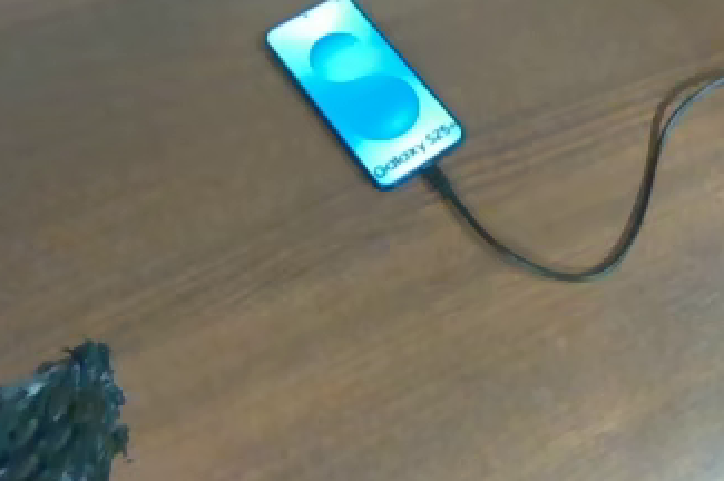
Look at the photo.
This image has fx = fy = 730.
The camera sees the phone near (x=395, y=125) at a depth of 51.5 centimeters.
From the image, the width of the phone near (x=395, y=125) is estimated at 7.3 centimeters.
